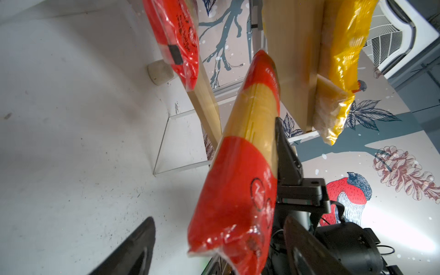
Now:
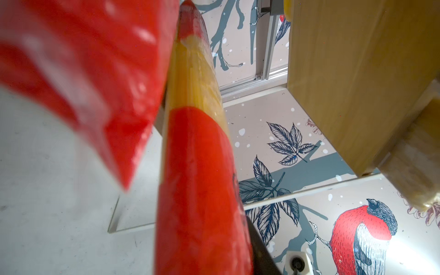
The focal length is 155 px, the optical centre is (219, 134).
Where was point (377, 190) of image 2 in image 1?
[355, 164]
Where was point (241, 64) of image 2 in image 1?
[242, 64]
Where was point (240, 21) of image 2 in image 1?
[238, 31]
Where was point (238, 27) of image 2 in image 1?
[237, 36]
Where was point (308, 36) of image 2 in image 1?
[273, 51]
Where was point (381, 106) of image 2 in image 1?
[298, 89]
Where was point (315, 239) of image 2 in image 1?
hidden
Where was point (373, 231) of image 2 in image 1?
[352, 198]
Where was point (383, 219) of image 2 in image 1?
[360, 188]
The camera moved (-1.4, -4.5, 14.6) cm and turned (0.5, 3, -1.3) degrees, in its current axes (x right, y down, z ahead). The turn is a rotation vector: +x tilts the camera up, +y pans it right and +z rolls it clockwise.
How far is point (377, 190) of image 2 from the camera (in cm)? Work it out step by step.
Same point in image 1: (355, 164)
Lens distortion: small
Corrected for the turn = (355, 164) rotated by (-0.5, -3, 1.3) degrees = (341, 167)
Disparity in x = 341 - 377 = -36 px
Pixels from centre = 341 - 219 = 122 px
Depth = (focal length * move right - pixels from centre * move ahead) / disparity = (155 * (-1.4) - 122 * 14.6) / (-36) = (-217 - 1781.2) / (-36) = -1998.2 / (-36) = 55.5 cm
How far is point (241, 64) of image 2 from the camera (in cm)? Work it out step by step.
Same point in image 1: (242, 64)
Lens distortion: small, but non-square pixels can throw off triangulation
Estimated depth ~ 69.4 cm
